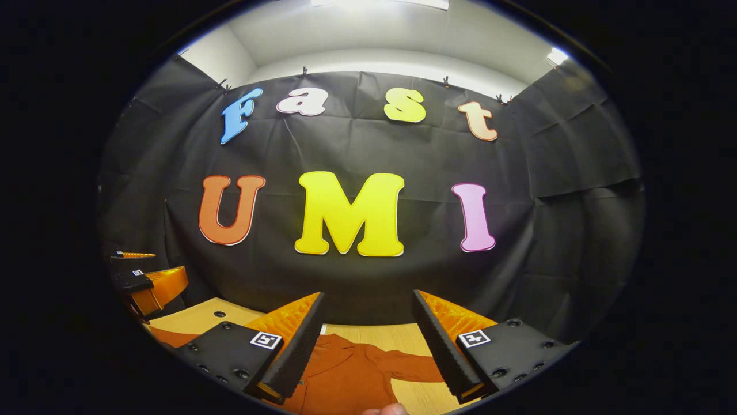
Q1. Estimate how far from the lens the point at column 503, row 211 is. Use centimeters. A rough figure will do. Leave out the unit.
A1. 63

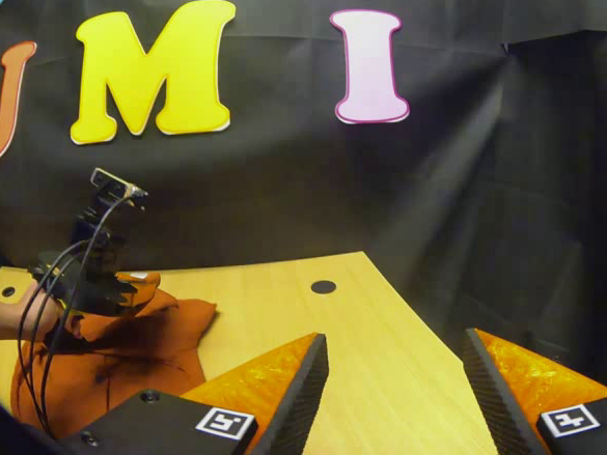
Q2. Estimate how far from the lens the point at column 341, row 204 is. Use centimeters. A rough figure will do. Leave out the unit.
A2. 76

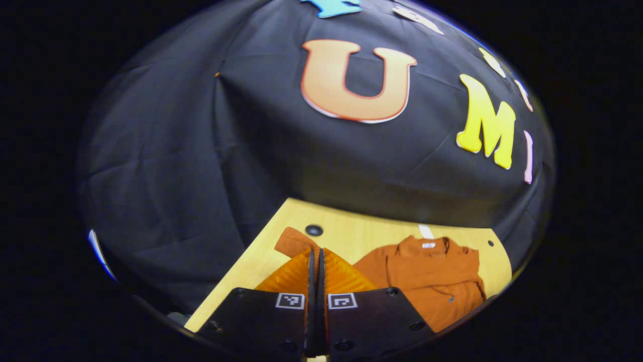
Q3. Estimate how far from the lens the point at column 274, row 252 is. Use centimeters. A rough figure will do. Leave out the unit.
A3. 36

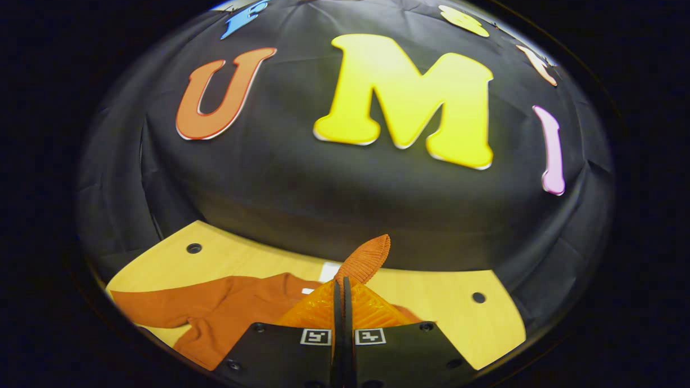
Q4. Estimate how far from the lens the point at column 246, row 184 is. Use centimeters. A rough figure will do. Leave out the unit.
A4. 36

